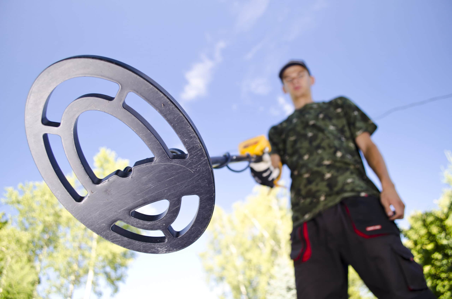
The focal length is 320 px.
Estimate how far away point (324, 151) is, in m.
1.508
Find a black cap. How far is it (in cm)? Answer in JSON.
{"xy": [293, 63], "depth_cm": 190.5}
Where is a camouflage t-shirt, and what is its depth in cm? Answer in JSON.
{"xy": [323, 155], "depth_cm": 150.5}
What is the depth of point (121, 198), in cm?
83.5
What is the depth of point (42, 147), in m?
0.827
